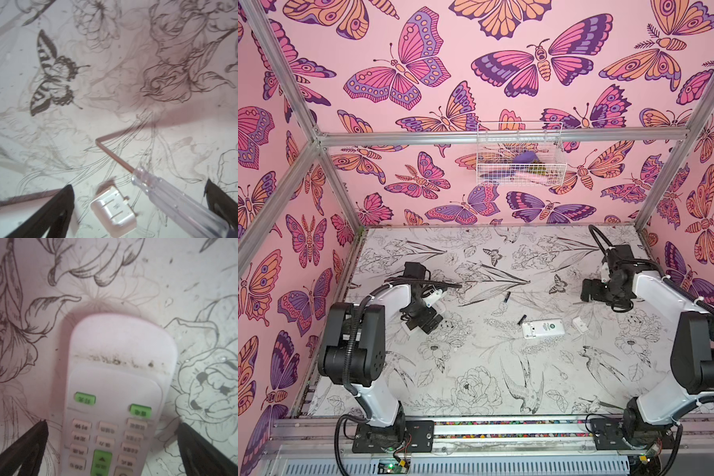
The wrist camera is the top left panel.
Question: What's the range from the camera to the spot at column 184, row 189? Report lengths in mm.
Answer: I'd estimate 148 millimetres.

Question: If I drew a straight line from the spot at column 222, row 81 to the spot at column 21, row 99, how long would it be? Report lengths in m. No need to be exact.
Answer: Around 0.23 metres, point to point.

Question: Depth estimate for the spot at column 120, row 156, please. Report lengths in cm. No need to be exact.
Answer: The spot at column 120, row 156 sits about 16 centimetres away.

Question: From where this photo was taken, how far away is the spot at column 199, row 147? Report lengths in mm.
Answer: 136 millimetres from the camera.

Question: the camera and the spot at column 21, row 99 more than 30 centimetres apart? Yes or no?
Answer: no

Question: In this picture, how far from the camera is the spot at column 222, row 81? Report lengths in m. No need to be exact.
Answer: Approximately 0.12 metres.

